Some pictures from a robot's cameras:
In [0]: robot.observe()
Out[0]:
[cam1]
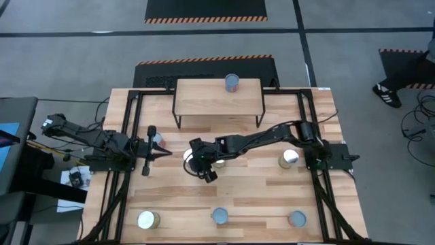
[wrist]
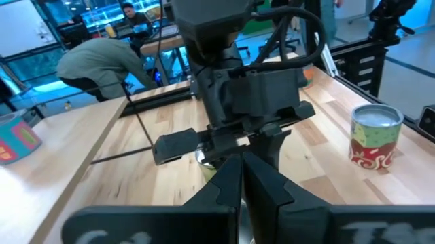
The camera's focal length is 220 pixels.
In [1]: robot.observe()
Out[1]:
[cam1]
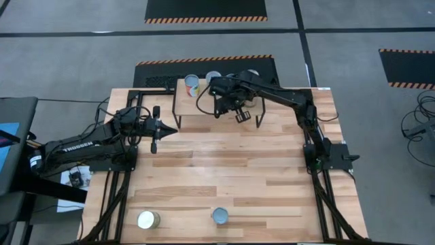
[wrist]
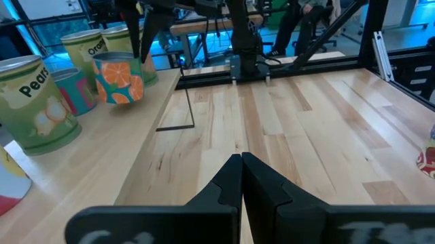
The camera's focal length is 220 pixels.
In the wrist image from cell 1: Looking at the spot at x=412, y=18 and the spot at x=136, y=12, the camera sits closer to the spot at x=136, y=12.
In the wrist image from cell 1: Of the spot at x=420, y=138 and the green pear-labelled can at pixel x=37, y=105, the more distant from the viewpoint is the spot at x=420, y=138.
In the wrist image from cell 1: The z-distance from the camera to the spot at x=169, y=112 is 618 mm.
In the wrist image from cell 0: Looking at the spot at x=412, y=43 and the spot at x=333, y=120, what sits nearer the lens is the spot at x=333, y=120.
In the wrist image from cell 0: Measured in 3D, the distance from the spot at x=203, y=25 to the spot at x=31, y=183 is 294 mm.
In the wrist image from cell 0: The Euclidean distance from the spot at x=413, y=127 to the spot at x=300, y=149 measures 204 mm.
